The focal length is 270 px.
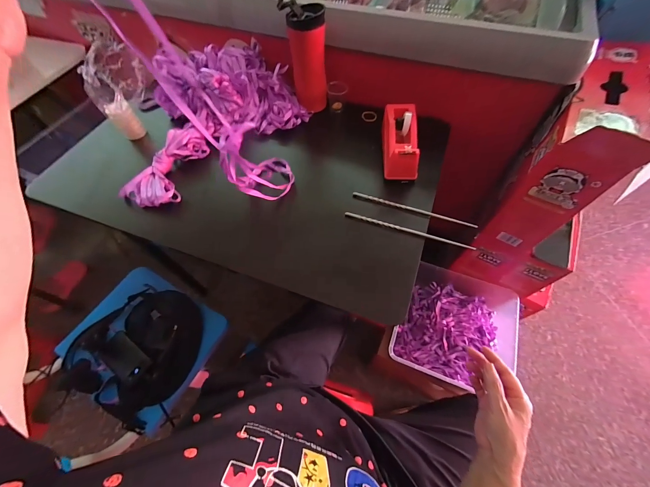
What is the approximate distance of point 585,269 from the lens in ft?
4.787

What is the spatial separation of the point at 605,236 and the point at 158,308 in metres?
2.127

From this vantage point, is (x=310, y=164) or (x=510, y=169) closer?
(x=510, y=169)

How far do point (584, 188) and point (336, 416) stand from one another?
0.542 metres

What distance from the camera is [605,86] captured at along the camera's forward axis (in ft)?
1.590

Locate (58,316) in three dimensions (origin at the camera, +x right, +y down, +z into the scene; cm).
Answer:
(-121.3, 33.3, 124.6)

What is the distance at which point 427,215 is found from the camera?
1.602 feet

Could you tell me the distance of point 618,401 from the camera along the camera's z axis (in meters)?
1.054

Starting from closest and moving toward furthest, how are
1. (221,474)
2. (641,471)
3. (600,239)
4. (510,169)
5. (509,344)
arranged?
1. (221,474)
2. (510,169)
3. (509,344)
4. (641,471)
5. (600,239)

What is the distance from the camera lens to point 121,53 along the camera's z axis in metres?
0.548

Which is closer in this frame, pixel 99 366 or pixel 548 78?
pixel 548 78

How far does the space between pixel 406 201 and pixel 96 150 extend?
69.1cm

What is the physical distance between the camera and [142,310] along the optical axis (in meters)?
0.777

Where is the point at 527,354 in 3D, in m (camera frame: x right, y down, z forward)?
(0.845, 0.465, 1.144)

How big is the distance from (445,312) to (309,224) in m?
0.508

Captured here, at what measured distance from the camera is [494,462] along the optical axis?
0.361 m

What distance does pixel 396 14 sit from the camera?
0.656 metres

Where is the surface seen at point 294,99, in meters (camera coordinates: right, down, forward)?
(-0.072, -0.346, 0.659)

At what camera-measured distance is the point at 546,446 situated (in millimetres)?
974

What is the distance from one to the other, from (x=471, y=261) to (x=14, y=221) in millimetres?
855

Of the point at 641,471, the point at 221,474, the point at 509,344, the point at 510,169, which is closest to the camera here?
the point at 221,474

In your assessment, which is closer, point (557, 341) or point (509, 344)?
point (509, 344)

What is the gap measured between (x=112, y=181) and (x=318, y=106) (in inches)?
19.63
